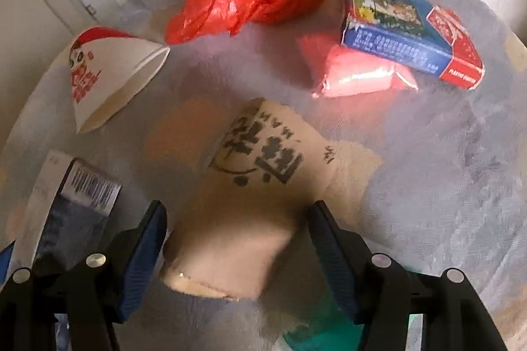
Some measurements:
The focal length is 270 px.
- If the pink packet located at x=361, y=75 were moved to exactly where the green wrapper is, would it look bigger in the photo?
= yes
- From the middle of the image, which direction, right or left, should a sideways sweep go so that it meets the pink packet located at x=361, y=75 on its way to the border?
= right
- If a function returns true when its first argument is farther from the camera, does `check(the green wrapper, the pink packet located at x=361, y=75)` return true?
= no
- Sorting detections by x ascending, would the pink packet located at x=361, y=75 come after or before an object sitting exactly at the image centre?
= after
